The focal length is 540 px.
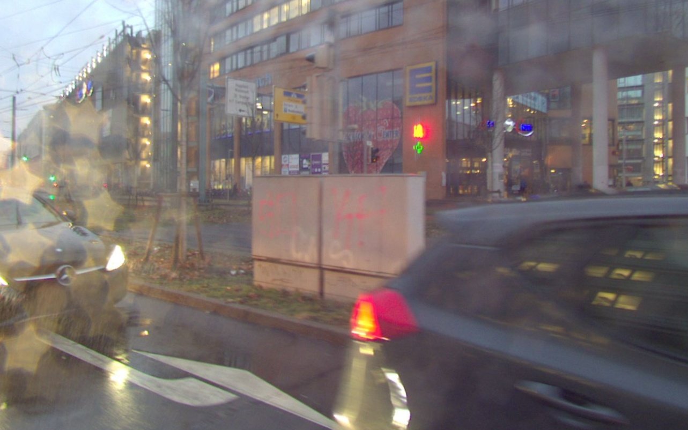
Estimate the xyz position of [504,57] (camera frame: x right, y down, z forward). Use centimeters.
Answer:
(1135, -1090, 3851)

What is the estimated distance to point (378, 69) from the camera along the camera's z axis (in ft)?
139

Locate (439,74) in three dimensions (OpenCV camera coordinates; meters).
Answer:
(6.97, -10.02, 39.29)

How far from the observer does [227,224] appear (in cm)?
2216

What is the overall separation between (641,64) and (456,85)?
12982 mm

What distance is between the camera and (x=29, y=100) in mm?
27399

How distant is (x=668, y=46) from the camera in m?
33.8

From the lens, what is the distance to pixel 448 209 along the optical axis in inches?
81.3

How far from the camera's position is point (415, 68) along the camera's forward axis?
1579 inches

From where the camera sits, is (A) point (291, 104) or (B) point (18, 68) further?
(A) point (291, 104)

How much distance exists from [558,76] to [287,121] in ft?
74.5

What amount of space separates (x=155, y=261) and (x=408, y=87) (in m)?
34.0

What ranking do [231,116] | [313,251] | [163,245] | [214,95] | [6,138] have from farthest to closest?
1. [214,95]
2. [6,138]
3. [231,116]
4. [163,245]
5. [313,251]

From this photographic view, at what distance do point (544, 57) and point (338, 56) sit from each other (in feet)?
101

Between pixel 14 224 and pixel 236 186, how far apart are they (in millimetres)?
47442

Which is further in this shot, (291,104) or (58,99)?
(291,104)

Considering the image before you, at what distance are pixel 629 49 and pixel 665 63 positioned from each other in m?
6.34

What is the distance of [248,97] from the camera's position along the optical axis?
1199 inches

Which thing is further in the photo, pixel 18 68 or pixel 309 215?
pixel 18 68

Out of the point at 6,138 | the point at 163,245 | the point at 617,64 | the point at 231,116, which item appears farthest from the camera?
the point at 6,138

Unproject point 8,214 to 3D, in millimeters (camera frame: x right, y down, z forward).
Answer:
(-4409, 11, 6666)

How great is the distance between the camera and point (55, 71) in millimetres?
24727

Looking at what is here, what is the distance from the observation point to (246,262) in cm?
1062
